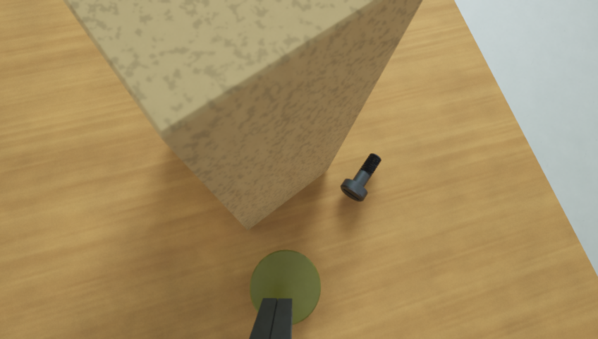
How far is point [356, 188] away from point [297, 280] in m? about 0.07 metres
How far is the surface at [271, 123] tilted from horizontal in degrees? about 90°
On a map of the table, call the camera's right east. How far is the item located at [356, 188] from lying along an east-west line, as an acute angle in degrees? about 55°
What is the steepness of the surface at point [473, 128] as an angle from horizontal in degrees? about 0°
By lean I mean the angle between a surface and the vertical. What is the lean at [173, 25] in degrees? about 90°
